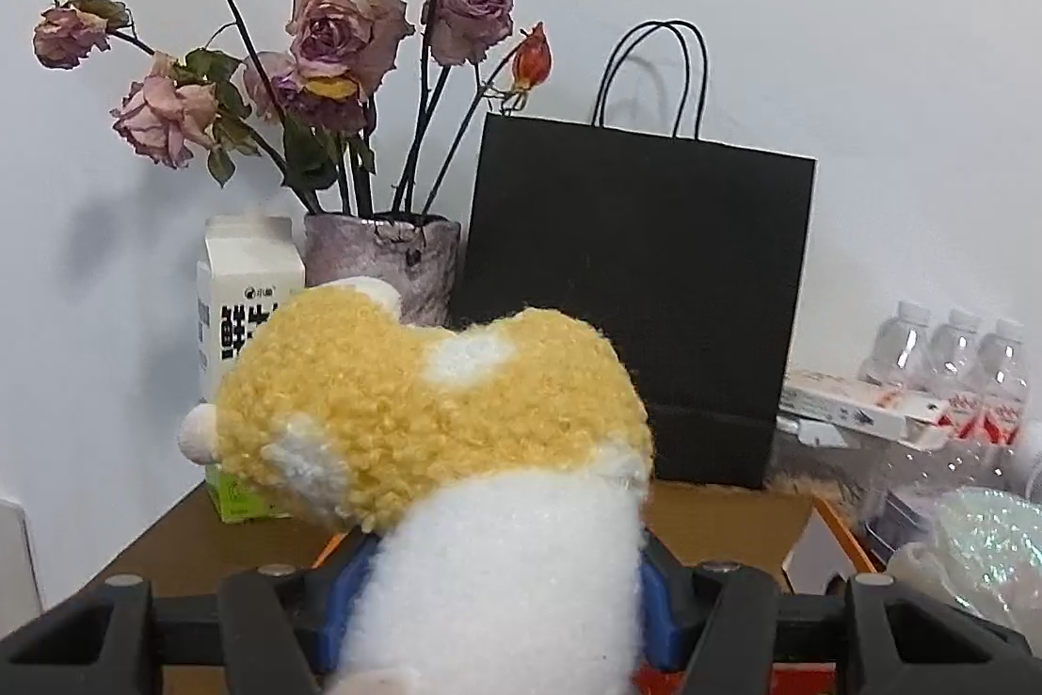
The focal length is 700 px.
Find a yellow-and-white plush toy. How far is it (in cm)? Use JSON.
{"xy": [496, 448], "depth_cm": 13.0}
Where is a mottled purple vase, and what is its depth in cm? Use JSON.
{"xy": [412, 256], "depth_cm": 50.2}
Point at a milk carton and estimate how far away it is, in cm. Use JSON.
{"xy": [250, 269], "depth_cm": 48.4}
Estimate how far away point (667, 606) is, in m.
0.11
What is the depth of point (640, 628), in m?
0.11
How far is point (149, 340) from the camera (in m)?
0.67
